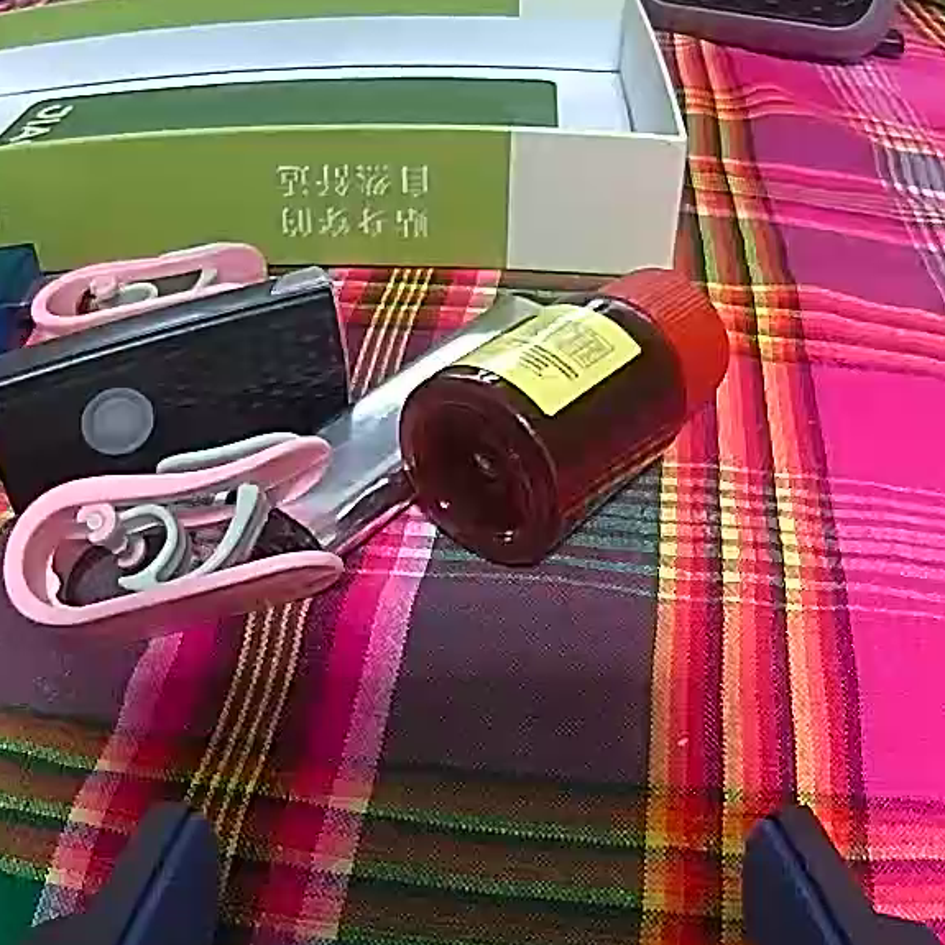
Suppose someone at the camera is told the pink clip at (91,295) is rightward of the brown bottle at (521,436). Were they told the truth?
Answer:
No
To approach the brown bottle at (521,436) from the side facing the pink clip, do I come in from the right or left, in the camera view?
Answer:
Left
